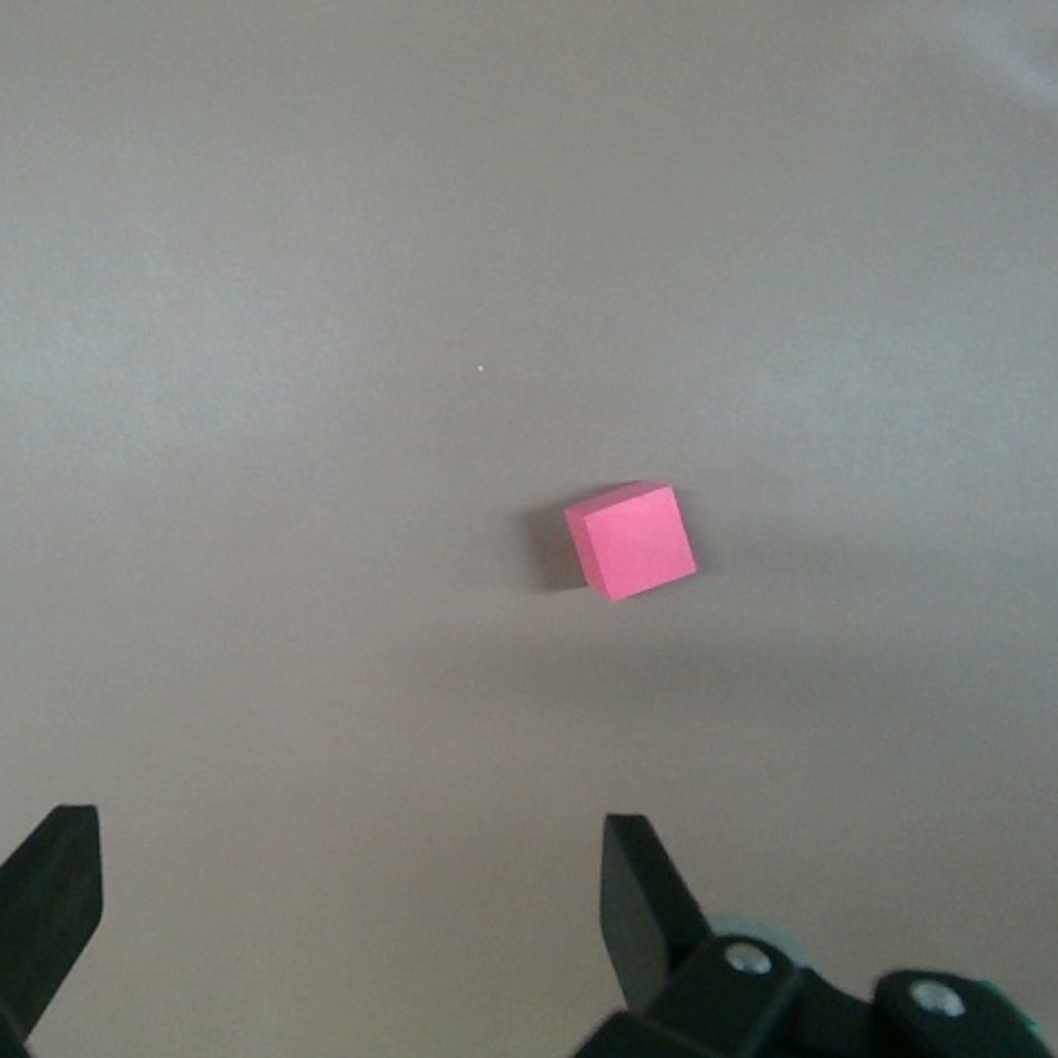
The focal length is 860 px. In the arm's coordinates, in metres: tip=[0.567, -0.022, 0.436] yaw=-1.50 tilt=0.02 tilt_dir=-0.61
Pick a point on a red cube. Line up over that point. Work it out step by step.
Red cube: at (629, 541)
Where the gripper would land: (384, 581)
Gap right in the image ~ 0.156 m
Gap up in the image ~ 0.029 m
Image right, in the arm's axes = (cos(yaw), sin(yaw)) = (cos(-1.50), sin(-1.50)) = (0.071, -0.997)
Image up, in the arm's axes = (-sin(yaw), cos(yaw)) = (0.997, 0.071)
Move = gap right * image right + gap up * image up = 0.156 * (0.071, -0.997) + 0.029 * (0.997, 0.071) = (0.040, -0.153) m
Target = tip + move = (0.567, -0.022) + (0.040, -0.153) = (0.607, -0.175) m
Length of the move = sqrt(0.040**2 + (-0.153)**2) = 0.158 m
Already lined up (within 0.02 m)? 0.158 >= 0.02, so no
